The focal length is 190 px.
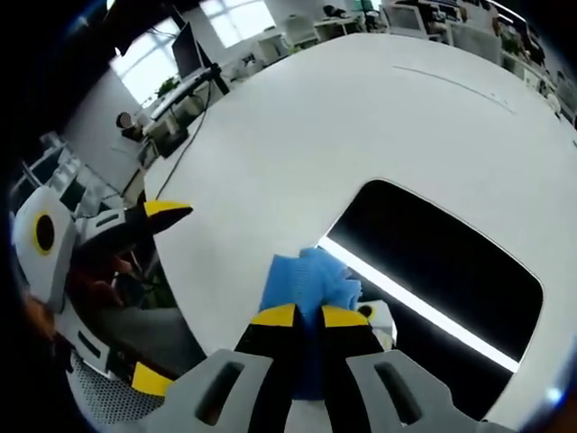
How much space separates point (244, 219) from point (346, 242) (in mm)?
112

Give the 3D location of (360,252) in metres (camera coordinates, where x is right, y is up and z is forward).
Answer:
(0.047, -0.026, 0.140)

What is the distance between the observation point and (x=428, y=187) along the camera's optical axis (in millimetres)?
150

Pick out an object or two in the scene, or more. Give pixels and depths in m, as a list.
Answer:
- blue cleaning cloth (306, 284): 0.109 m

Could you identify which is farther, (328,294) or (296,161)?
(296,161)

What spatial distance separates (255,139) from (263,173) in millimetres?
88

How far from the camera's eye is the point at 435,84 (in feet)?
0.740

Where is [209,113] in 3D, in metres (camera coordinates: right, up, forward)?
(-0.265, 0.311, 0.452)

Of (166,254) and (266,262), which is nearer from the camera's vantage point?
(266,262)

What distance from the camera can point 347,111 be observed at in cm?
24.1

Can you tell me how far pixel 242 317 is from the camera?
150mm

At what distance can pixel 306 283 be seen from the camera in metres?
0.109

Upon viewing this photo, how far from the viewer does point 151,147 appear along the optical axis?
1562mm

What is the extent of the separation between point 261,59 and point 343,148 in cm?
489.8

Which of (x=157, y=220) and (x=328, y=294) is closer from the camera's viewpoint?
(x=328, y=294)

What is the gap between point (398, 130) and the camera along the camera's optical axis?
0.639 feet

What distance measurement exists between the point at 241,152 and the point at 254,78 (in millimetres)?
448

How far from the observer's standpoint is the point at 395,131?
196 millimetres
